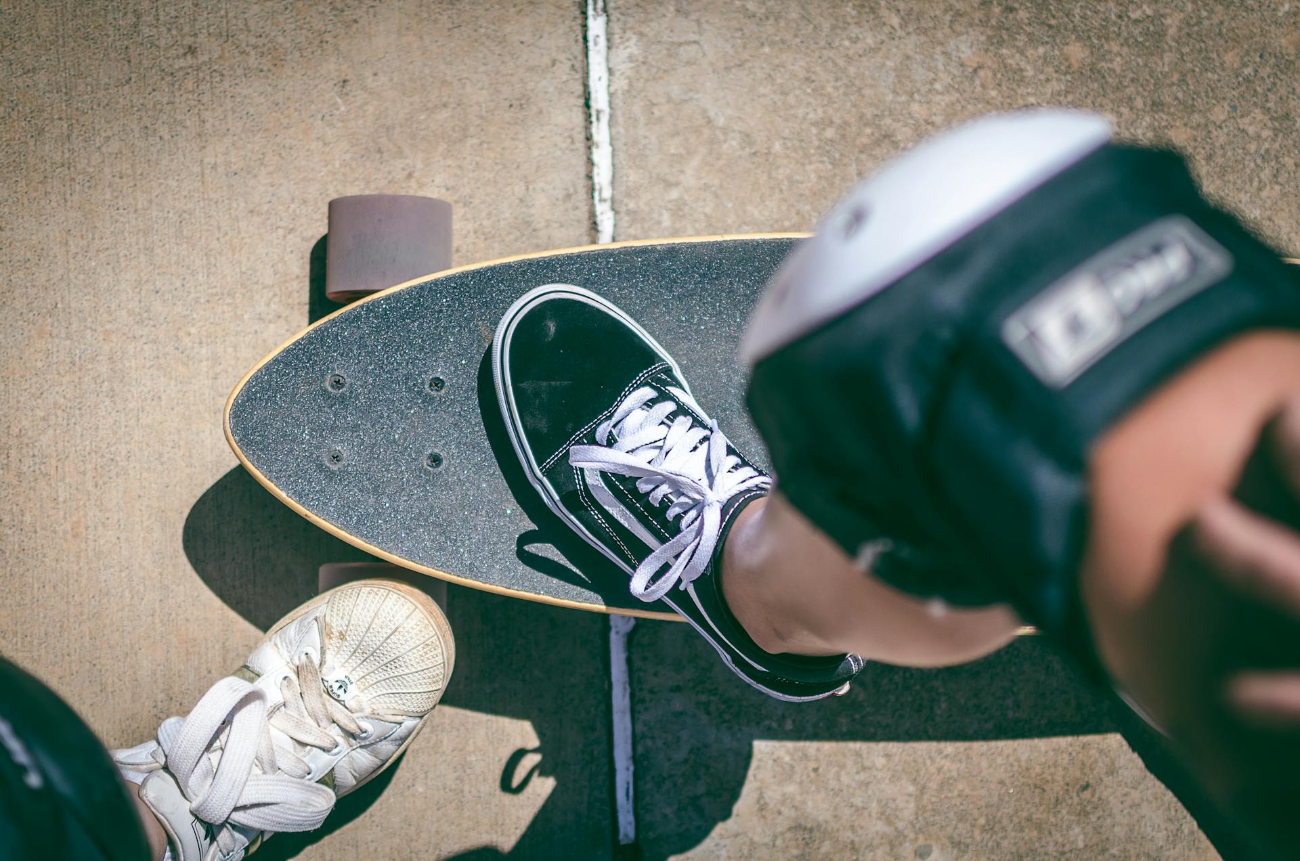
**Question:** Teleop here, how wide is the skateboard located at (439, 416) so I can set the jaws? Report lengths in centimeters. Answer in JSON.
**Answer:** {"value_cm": 25.7}

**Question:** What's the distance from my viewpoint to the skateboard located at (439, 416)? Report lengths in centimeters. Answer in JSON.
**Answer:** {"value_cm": 51.5}

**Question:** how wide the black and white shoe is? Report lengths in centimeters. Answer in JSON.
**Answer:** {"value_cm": 10.4}

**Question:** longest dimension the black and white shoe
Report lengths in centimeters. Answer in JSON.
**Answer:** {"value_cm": 28.6}

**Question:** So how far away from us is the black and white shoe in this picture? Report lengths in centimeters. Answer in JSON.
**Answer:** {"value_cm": 47.0}

